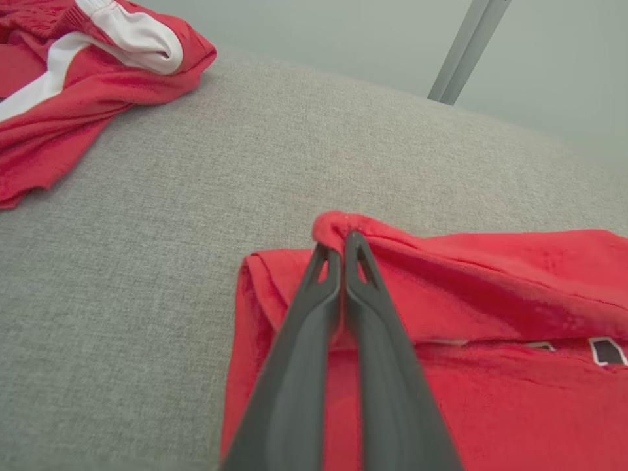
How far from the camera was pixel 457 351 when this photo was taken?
15.1cm

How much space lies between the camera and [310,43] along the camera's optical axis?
23.94 inches

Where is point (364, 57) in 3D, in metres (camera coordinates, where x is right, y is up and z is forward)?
(0.101, 0.358, 0.620)

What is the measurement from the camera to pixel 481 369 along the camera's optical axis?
152 mm

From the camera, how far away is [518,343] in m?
0.161

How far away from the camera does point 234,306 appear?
153 mm

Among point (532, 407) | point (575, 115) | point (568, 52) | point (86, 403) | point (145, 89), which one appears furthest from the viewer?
point (575, 115)

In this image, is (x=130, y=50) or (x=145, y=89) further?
(x=145, y=89)

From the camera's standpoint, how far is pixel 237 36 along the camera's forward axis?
606 millimetres

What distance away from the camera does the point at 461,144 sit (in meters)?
0.295

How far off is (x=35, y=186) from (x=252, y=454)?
178 millimetres

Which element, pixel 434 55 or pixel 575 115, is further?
pixel 575 115

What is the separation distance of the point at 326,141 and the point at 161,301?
16.3 centimetres

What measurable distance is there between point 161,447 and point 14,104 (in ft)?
0.704

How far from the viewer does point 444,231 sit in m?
0.208

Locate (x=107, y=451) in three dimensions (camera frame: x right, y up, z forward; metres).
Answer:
(-0.074, -0.077, 0.116)

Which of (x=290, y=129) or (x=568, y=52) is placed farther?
(x=568, y=52)

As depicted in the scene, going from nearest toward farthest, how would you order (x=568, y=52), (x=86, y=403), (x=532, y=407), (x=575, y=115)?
(x=86, y=403), (x=532, y=407), (x=568, y=52), (x=575, y=115)

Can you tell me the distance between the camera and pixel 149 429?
12.2cm

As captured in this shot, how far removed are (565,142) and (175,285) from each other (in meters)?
0.477

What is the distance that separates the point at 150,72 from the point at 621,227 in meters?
0.403

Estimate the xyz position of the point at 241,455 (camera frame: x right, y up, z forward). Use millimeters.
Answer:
(-11, -34, 50)

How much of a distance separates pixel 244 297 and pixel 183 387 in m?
0.044
